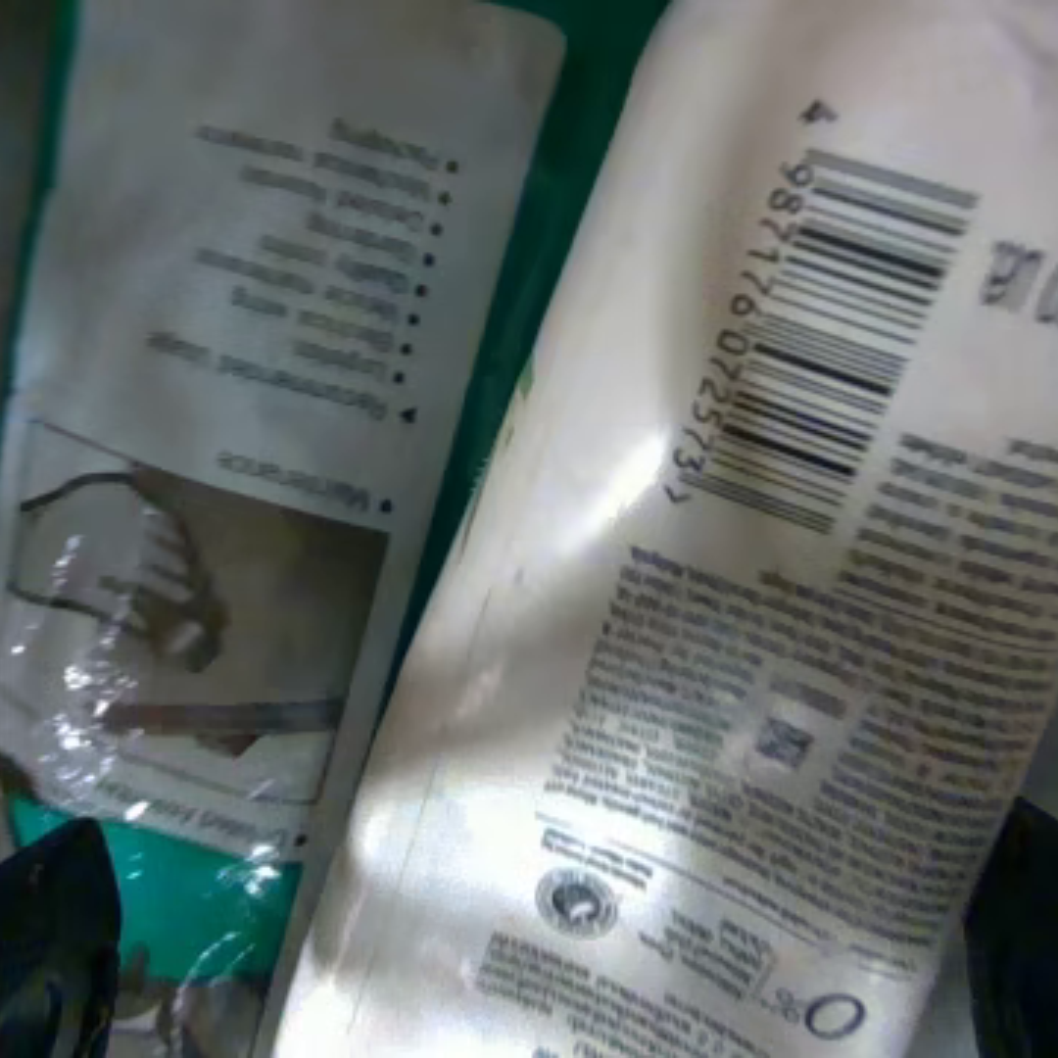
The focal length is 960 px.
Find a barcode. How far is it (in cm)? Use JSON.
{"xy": [830, 327], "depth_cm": 7.1}
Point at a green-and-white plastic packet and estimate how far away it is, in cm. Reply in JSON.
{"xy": [295, 142], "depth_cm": 11.9}
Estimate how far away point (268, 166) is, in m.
0.120
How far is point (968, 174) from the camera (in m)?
0.068
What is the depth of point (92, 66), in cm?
12.7
